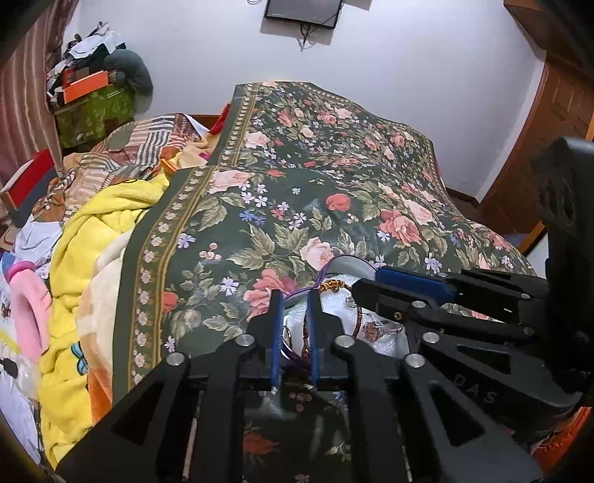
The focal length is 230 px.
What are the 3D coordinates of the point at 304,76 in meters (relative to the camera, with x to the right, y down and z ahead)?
(0.040, -0.955, 1.096)

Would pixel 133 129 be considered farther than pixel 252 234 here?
Yes

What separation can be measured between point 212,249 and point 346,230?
0.129m

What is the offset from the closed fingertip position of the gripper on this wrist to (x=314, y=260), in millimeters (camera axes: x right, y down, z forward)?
(15, -16, 75)

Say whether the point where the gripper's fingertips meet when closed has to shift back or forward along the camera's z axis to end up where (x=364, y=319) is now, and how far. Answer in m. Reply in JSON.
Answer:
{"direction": "forward", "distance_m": 0.020}

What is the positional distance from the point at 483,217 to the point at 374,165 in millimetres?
2037

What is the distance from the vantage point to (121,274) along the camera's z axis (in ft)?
0.528

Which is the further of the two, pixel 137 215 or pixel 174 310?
pixel 137 215

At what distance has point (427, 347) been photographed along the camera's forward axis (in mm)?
66

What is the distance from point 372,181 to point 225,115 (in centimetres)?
45.2

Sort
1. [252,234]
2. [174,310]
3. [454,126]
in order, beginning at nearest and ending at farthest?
[174,310] → [252,234] → [454,126]

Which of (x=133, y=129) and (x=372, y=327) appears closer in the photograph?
(x=372, y=327)

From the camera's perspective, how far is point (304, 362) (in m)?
0.124

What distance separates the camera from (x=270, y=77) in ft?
3.567

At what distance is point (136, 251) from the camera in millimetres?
168

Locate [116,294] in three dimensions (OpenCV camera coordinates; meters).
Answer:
(-0.165, 0.050, 0.154)

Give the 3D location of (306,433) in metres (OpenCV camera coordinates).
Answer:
(0.005, 0.118, 0.101)

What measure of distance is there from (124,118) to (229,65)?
0.728 m

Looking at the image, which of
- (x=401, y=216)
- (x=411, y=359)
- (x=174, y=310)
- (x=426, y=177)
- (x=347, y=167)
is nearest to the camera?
(x=411, y=359)

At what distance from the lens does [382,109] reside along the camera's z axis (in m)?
1.249

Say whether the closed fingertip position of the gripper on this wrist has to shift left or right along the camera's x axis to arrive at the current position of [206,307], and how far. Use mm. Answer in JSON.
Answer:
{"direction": "left", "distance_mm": 65}

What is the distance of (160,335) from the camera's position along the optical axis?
0.137 metres

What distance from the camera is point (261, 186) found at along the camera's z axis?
0.798ft

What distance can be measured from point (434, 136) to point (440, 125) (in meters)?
0.106

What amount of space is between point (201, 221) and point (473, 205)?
2.489 m

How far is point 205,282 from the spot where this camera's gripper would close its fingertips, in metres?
0.074

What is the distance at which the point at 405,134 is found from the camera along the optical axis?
0.678 meters
